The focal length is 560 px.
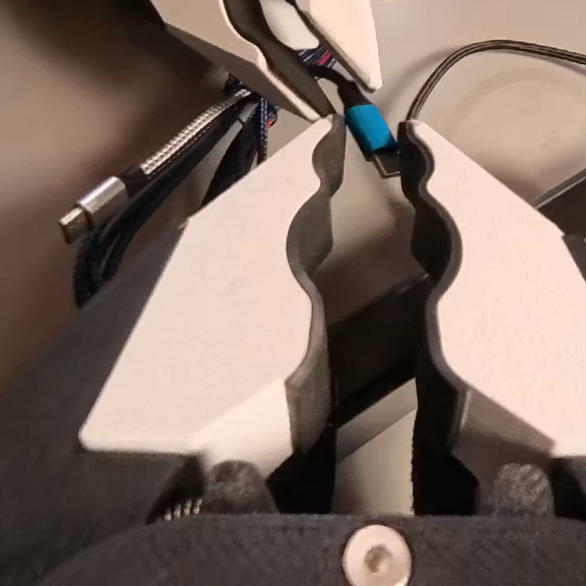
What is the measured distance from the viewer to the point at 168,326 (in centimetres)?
8.5

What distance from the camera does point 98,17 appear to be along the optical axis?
0.283 meters

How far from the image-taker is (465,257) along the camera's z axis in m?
0.089

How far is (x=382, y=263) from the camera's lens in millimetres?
210

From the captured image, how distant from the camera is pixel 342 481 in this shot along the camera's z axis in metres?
0.185

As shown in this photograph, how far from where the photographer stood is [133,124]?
0.251m
